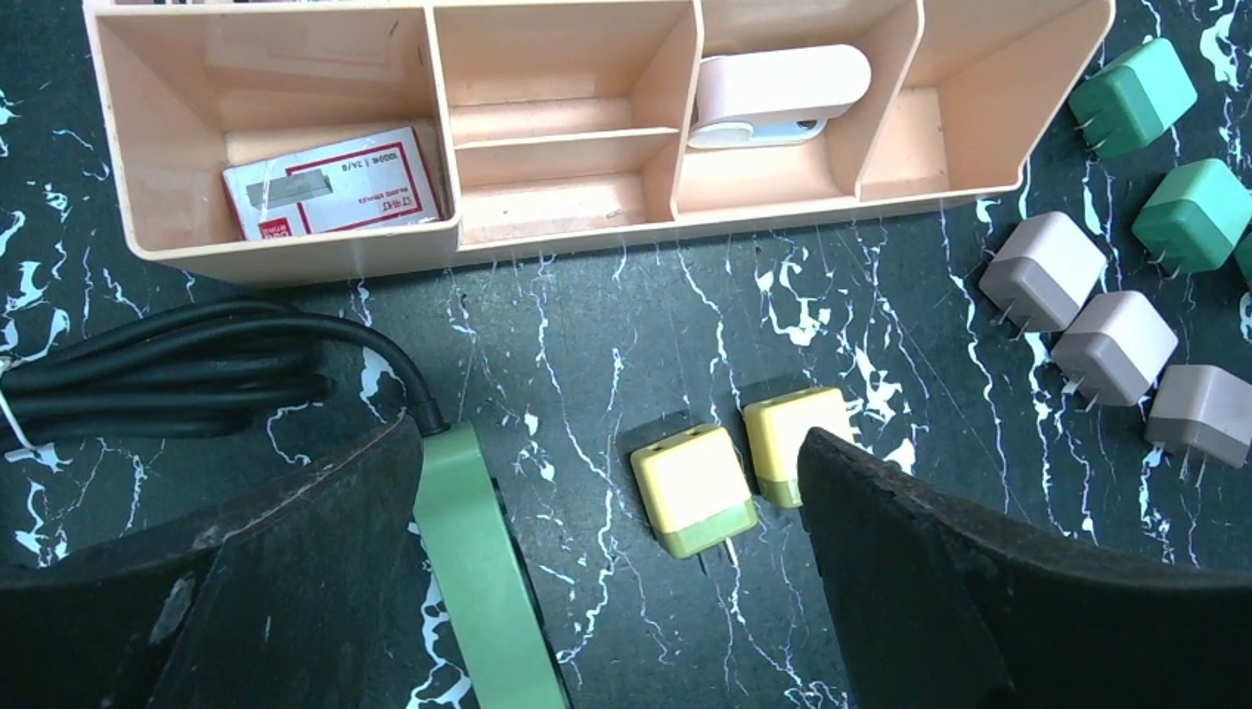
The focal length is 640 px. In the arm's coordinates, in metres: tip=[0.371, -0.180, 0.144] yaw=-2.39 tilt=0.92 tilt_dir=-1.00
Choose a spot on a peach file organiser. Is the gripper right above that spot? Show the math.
Peach file organiser: pixel (541, 89)
Where the gripper would land: (538, 407)
Offset right in the picture ≈ -0.003 m
Offset up in the picture ≈ 0.124 m
Picture right, in the arm's axes = (cos(yaw), sin(yaw)) = (cos(-2.39), sin(-2.39)) = (-0.731, -0.683)
Picture up, in the arm's axes = (-sin(yaw), cos(yaw)) = (0.683, -0.731)
Move = offset right * picture right + offset up * picture up = -0.003 * (-0.731, -0.683) + 0.124 * (0.683, -0.731) = (0.087, -0.089) m
Goal = tip + move = (0.371, -0.180) + (0.087, -0.089) = (0.458, -0.269) m
Length of the move = sqrt(0.087^2 + (-0.089)^2) = 0.124 m
Lined up (within 0.02 m)? 0.124 >= 0.02, so no
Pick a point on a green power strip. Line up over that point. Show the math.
Green power strip: pixel (480, 575)
Where the gripper would land: (538, 407)
Offset right in the picture ≈ -0.025 m
Offset up in the picture ≈ -0.056 m
Picture right, in the arm's axes = (cos(yaw), sin(yaw)) = (cos(-2.39), sin(-2.39)) = (-0.731, -0.683)
Picture up, in the arm's axes = (-sin(yaw), cos(yaw)) = (0.683, -0.731)
Move = offset right * picture right + offset up * picture up = -0.025 * (-0.731, -0.683) + (-0.056) * (0.683, -0.731) = (-0.020, 0.058) m
Goal = tip + move = (0.371, -0.180) + (-0.020, 0.058) = (0.351, -0.122) m
Length of the move = sqrt((-0.020)^2 + 0.058^2) = 0.061 m
Lined up before moving (within 0.02 m)? 0.061 >= 0.02, so no
